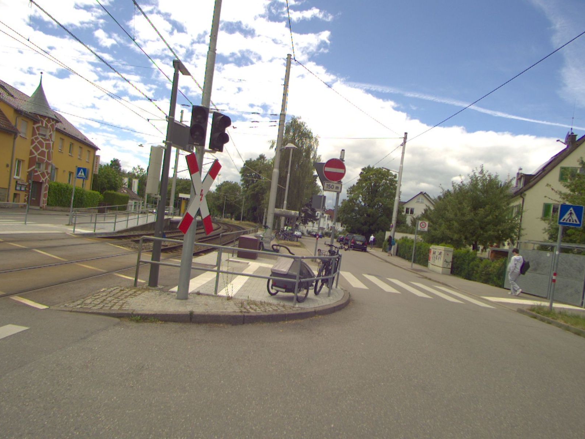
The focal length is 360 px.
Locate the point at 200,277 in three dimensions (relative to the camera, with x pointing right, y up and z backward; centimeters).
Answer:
(-216, -131, -851)

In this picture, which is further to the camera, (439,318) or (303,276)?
(439,318)

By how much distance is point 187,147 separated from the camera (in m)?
7.44

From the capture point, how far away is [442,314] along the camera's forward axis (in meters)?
8.60

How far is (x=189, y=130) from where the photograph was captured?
24.4 feet

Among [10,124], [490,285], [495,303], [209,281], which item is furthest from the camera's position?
[10,124]

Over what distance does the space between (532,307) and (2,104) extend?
1480 inches

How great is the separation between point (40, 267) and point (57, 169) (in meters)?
39.3

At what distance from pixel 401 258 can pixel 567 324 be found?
21.8 metres

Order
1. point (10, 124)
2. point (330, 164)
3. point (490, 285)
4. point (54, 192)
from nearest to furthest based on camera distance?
point (330, 164)
point (490, 285)
point (10, 124)
point (54, 192)

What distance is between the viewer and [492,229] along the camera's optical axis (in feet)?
84.2

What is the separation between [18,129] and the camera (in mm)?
29908

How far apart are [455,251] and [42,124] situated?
35480 mm

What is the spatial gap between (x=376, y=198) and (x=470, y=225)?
32.5m

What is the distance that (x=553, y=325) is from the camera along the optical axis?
376 inches

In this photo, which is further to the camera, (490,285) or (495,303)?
(490,285)

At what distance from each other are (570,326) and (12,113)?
3752 cm

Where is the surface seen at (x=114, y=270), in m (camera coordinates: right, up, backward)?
(-4.14, -1.14, -8.36)

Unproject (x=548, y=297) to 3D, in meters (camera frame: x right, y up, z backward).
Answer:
(10.25, -2.99, -14.38)

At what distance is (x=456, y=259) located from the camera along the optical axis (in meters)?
20.8

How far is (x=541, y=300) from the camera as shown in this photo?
45.2 ft

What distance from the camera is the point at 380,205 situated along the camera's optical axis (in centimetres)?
6221
